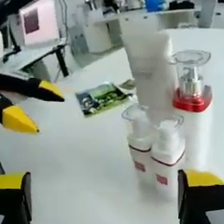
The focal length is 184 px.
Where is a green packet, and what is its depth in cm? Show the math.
Position in the image: (103, 94)
Edge pixels: (79, 106), (122, 90)
Apparent span = √((122 − 79)² + (106 − 90)²) = 46 px
Real span ≈ 12.6 cm
Depth = focal length × real span ÷ apparent span = 184 × 12.6 ÷ 46 = 50.4 cm
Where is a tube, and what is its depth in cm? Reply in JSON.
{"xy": [149, 70], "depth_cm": 19.5}
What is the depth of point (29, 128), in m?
0.215
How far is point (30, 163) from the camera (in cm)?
33.0
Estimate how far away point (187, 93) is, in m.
0.162
